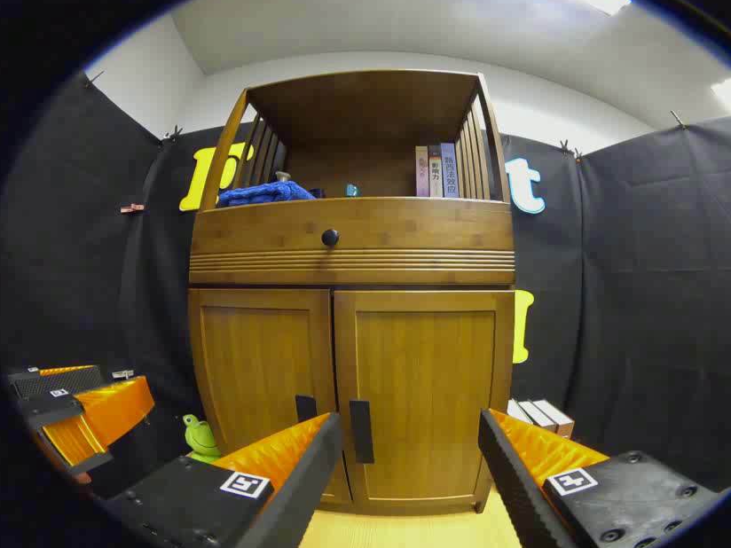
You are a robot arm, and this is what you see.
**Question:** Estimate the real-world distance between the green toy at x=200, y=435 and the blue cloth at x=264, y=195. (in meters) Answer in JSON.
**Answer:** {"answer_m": 0.641}

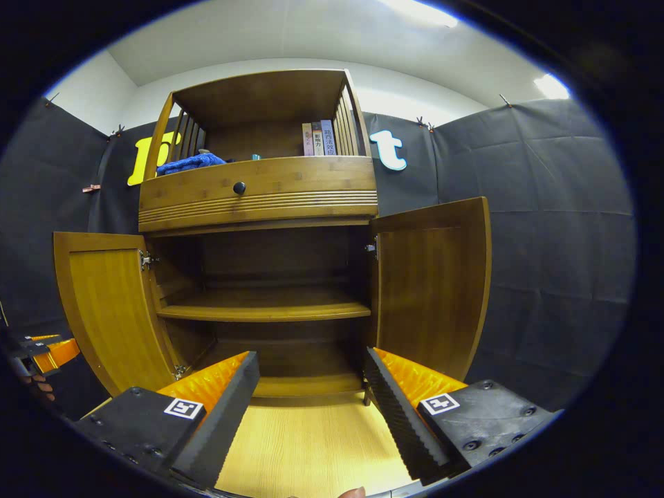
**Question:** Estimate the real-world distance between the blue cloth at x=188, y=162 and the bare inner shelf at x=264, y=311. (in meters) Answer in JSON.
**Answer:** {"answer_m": 0.459}

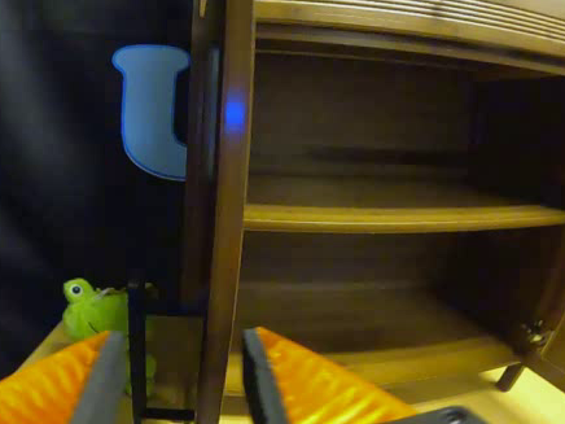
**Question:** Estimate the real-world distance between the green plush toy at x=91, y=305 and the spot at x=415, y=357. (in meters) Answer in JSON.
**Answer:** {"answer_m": 0.541}

